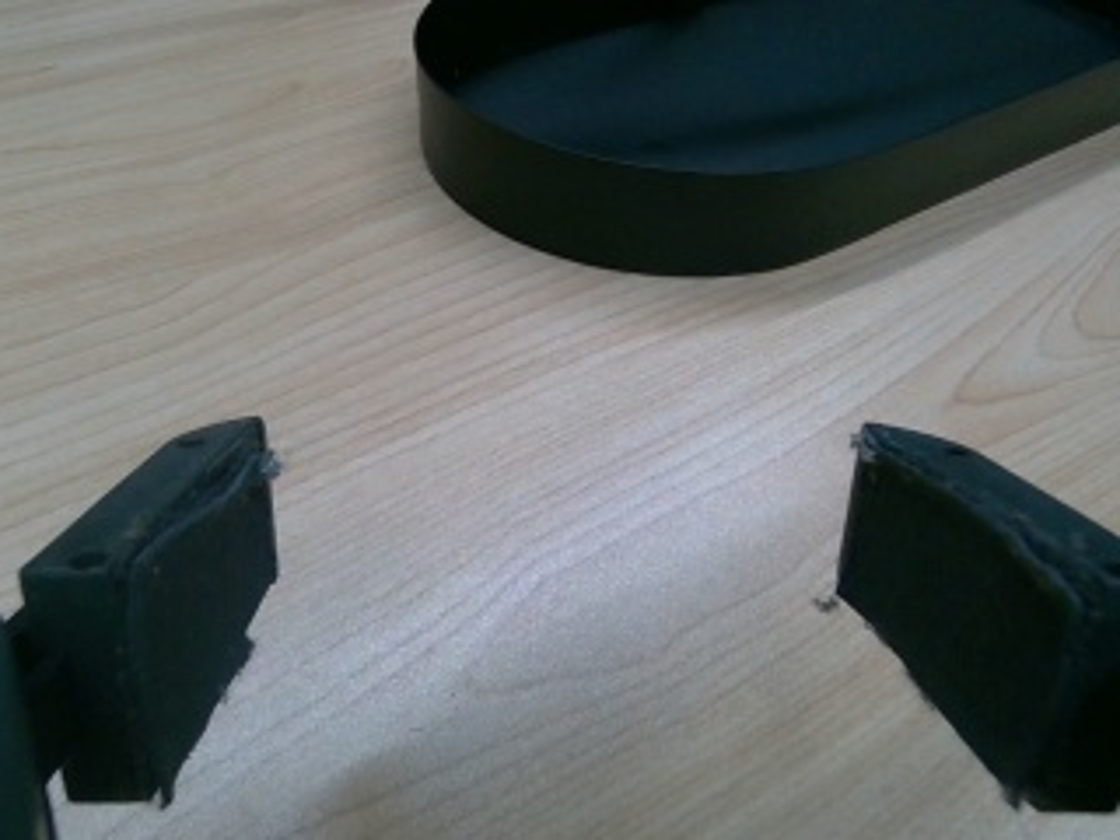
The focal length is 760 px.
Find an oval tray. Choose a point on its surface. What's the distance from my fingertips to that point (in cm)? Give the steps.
Where the fingertips would meet: pixel (551, 470), depth: about 11.4 cm
Oval tray: pixel (673, 134), depth: about 24.9 cm
Ahead = object depth - fingertip depth = 24.9 - 11.4 = 13.5 cm
Right of the fingertips: about 5.2 cm
Down from the fingertips: about -10.2 cm
Total distance = sqrt(ahead^2 + right^2 + down^2) = sqrt(13.5^2 + 5.2^2 + (-10.2)^2) = 17.7 cm
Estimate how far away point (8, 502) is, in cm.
15.4
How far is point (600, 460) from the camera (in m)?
0.162
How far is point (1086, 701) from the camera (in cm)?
6.3
